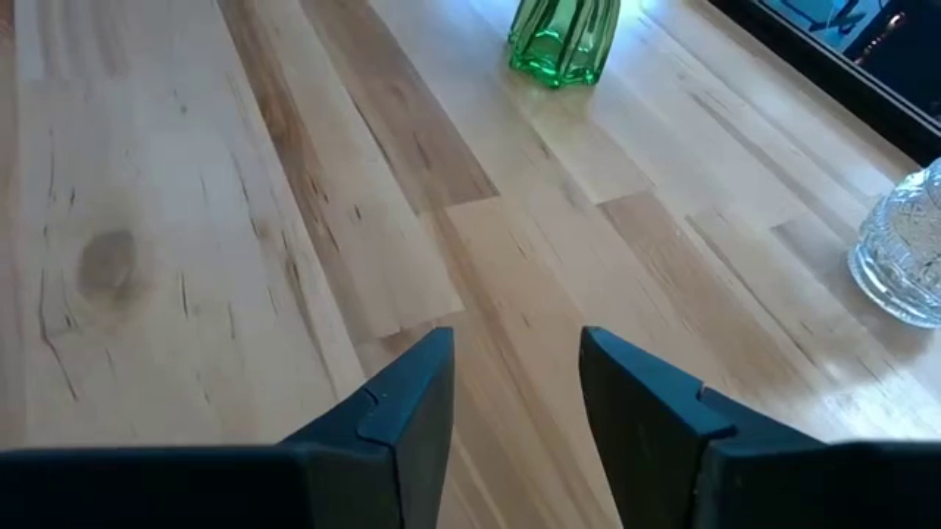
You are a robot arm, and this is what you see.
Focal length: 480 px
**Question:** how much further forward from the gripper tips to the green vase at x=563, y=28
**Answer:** 20.9 centimetres.

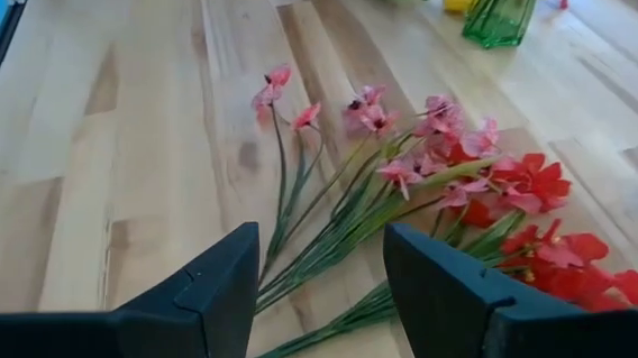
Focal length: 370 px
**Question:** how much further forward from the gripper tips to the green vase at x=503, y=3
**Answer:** 29.5 centimetres.

